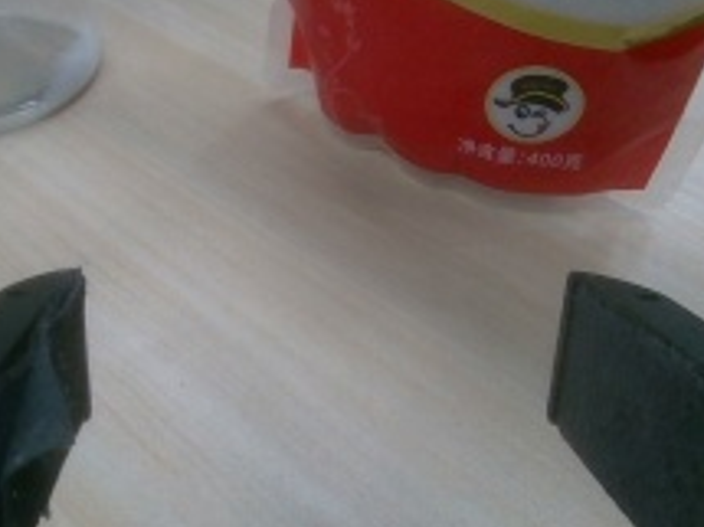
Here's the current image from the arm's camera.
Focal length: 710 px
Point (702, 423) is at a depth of 0.078m.
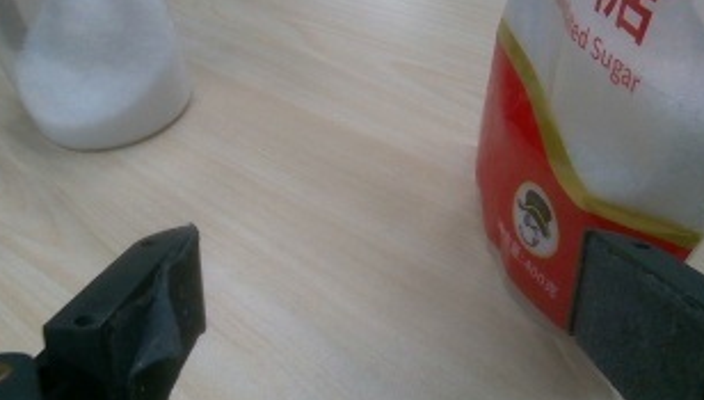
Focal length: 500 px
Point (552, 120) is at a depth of 0.137m.
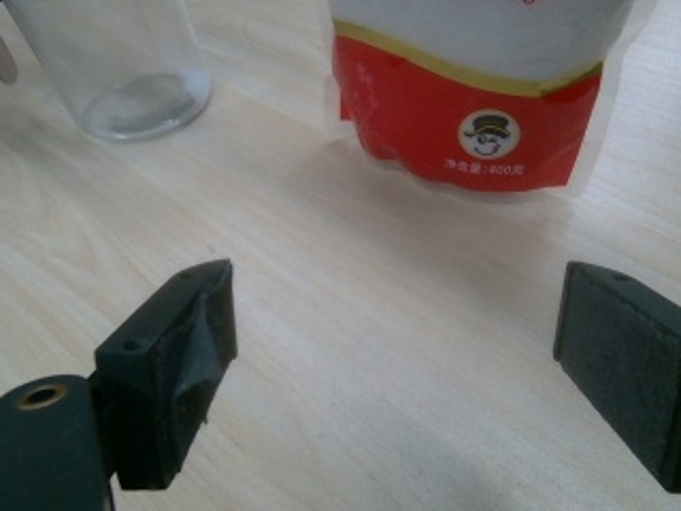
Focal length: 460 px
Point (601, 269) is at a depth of 0.091m.
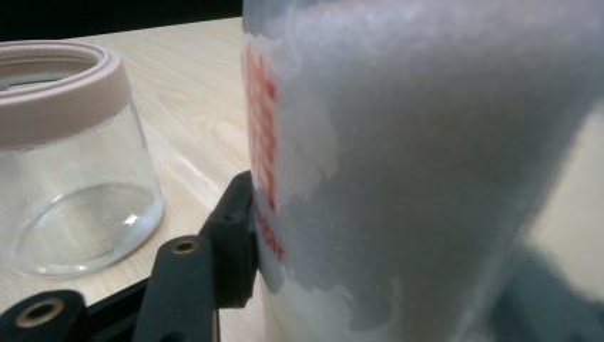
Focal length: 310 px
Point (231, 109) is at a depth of 0.312m.
